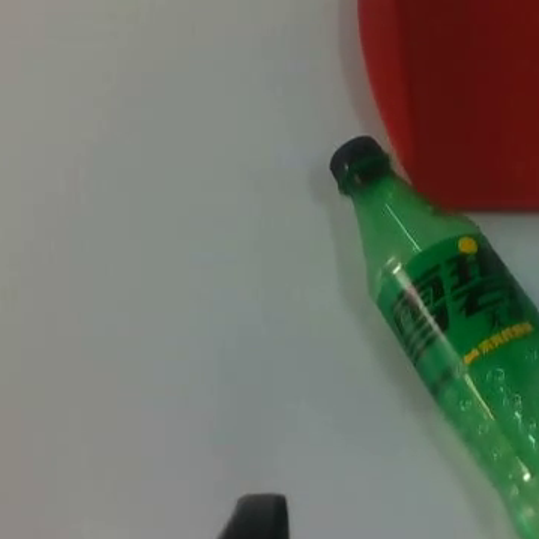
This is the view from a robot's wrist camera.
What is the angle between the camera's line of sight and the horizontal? 58 deg.
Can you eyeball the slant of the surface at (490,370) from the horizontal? 22 deg.
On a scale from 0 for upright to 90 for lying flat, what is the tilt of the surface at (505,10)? 87 deg.
